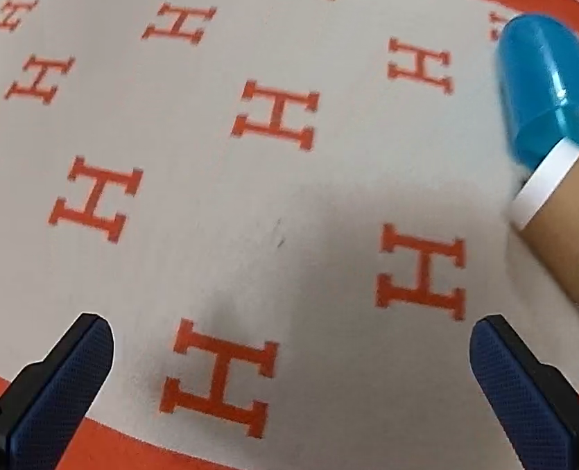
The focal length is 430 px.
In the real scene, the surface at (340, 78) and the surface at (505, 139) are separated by 113 mm, point to point.
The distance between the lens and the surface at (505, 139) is 240 mm.
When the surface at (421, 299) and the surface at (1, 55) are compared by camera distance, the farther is the surface at (1, 55).
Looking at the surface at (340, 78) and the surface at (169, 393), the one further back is the surface at (340, 78).
